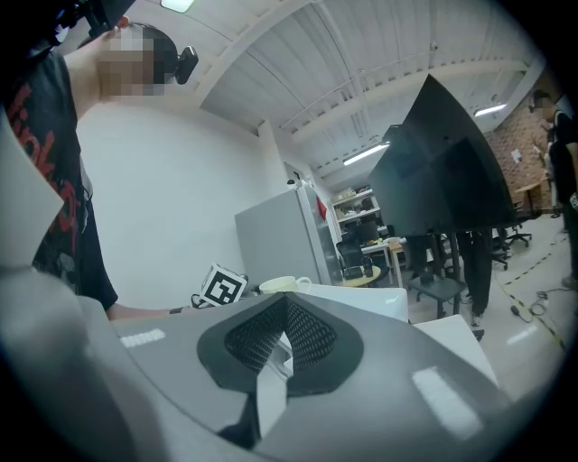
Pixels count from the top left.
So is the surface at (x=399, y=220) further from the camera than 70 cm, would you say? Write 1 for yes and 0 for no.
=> 1
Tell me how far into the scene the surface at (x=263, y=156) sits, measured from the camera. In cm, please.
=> 163.2
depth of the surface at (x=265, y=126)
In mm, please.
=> 1639
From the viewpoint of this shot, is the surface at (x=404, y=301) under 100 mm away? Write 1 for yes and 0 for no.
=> 0
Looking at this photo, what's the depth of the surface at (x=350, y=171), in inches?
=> 128.3
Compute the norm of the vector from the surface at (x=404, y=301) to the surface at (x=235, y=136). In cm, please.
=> 185.5
